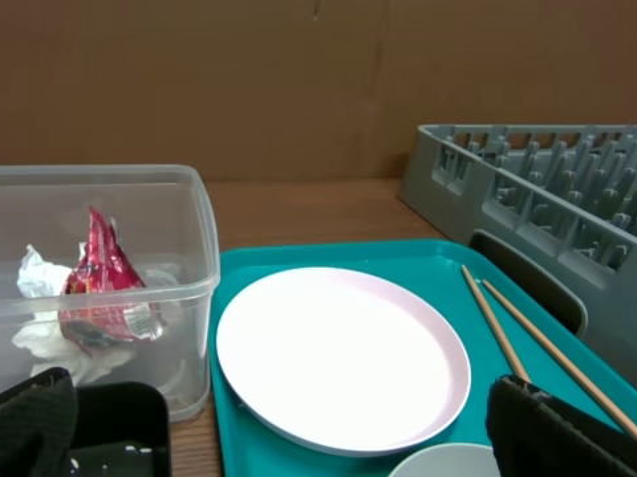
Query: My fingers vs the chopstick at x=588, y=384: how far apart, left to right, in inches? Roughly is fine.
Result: right by 9 inches
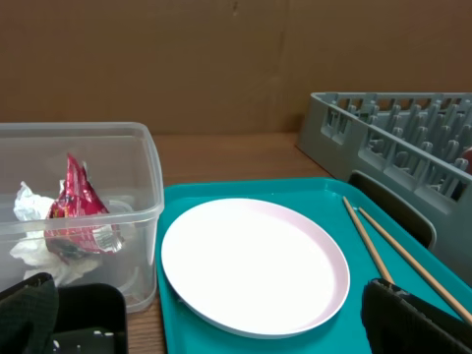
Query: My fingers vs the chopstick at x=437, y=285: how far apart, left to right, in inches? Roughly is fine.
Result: right by 9 inches
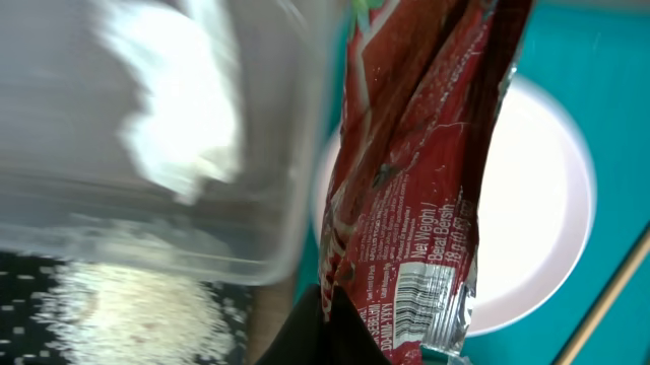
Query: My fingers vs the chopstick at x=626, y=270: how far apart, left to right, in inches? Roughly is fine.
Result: right by 9 inches
